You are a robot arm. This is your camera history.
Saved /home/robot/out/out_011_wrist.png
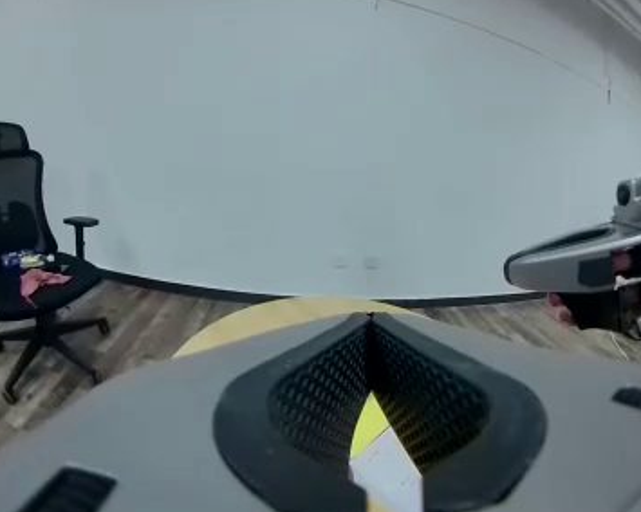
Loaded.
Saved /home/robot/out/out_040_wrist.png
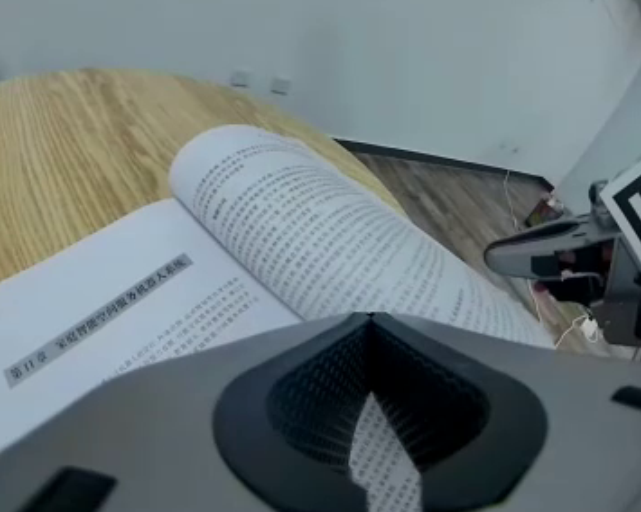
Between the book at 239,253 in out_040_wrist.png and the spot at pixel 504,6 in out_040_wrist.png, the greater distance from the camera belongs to the spot at pixel 504,6 in out_040_wrist.png.
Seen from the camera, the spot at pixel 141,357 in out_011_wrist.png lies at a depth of 1.32 m.
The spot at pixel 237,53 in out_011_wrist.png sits 1.33 m from the camera.
